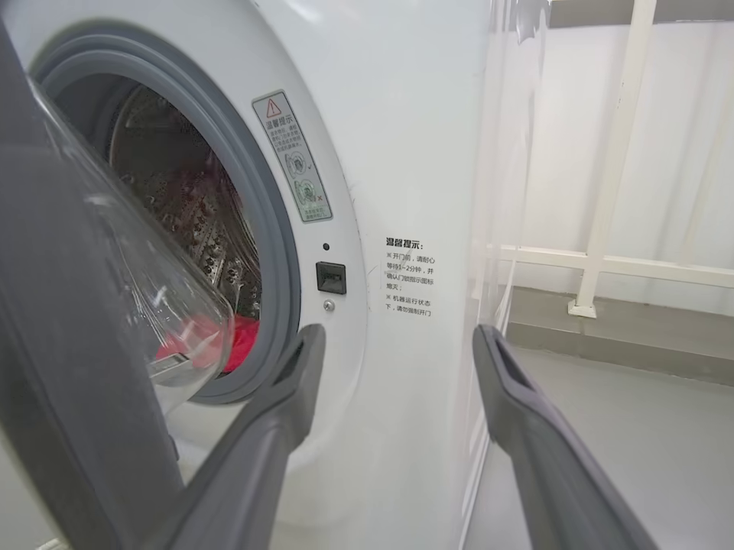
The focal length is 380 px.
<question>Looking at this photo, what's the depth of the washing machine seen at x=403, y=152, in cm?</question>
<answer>~19.0 cm.</answer>
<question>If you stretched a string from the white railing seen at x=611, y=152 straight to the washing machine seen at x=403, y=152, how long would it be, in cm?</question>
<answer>~85.7 cm.</answer>
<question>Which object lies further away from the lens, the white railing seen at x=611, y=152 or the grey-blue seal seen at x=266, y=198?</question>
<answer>The white railing.</answer>
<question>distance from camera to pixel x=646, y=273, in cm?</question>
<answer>~88.0 cm.</answer>
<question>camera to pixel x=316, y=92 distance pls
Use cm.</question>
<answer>~19.8 cm.</answer>
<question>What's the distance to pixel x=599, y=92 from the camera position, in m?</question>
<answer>~0.833 m.</answer>
